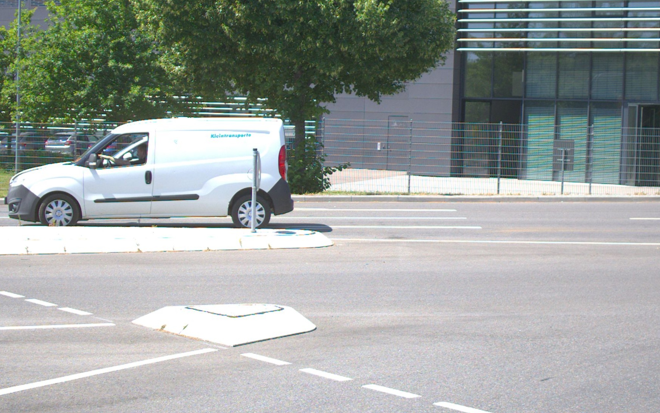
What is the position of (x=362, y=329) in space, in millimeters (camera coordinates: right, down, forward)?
(292, 1097, 11767)

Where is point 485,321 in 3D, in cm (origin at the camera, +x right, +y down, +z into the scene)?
(147, 108, 1235)

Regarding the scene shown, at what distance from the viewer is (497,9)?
5452cm

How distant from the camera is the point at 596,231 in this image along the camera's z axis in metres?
22.3

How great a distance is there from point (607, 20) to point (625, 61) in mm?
1896

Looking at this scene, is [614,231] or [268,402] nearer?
[268,402]

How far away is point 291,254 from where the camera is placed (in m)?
18.3

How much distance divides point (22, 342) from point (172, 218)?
10.6 meters

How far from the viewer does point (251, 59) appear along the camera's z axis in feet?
102

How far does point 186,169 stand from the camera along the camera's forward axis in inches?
829

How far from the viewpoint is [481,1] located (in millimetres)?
54567

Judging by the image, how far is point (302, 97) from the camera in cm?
3093

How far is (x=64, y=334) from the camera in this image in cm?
1106

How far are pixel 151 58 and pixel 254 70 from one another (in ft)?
30.3

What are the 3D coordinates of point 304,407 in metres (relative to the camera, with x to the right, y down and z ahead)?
(-0.16, 1.27, 8.38)

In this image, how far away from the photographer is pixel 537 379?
9.52 m

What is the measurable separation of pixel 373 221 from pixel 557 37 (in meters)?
31.8

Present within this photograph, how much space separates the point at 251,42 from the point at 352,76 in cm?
348

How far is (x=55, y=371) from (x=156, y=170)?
11778 mm

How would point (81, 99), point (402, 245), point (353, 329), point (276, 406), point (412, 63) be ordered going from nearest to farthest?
point (276, 406)
point (353, 329)
point (402, 245)
point (412, 63)
point (81, 99)

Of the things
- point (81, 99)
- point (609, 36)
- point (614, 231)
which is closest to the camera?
point (614, 231)

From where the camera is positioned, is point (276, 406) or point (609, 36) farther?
point (609, 36)

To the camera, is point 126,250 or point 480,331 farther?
point 126,250
